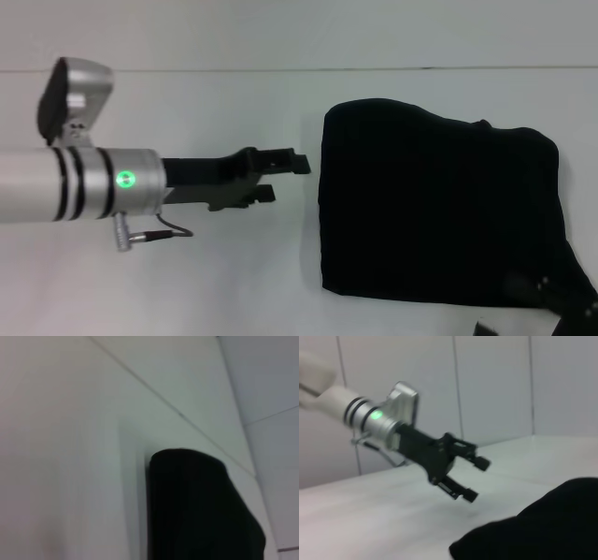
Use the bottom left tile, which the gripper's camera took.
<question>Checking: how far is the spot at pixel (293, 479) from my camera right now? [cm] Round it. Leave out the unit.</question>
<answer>75</answer>
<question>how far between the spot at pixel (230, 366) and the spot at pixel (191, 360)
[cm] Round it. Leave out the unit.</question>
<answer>39</answer>
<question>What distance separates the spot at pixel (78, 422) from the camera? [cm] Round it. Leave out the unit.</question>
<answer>24</answer>
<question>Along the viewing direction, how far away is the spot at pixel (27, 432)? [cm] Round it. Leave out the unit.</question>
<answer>19</answer>
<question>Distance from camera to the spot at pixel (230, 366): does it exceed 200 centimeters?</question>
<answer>Nope.</answer>
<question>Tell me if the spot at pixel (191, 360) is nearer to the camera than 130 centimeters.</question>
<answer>Yep.</answer>
